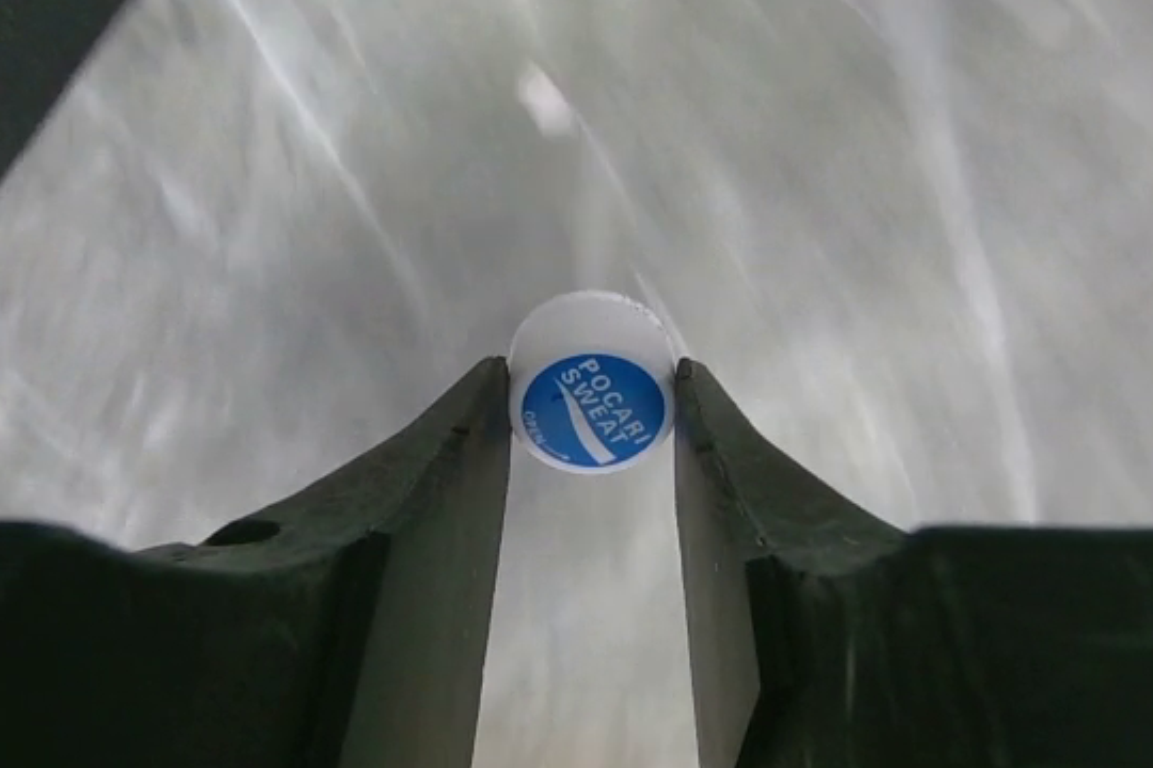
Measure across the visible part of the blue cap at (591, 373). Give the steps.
Real size ≈ 3.0 cm
Endpoints: (591, 293), (591, 472)
Size in the image = 472 - 293 = 179 px
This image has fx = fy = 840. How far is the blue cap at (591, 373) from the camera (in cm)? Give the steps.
Distance = focal length × real size / size in the image = 840 × 3.0 / 179 = 14.1 cm
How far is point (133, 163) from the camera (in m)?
0.180
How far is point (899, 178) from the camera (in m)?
0.204
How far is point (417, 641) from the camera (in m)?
0.085
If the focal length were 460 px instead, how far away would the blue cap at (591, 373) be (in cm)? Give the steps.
Distance = focal length × real size / size in the image = 460 × 3.0 / 179 = 7.7 cm
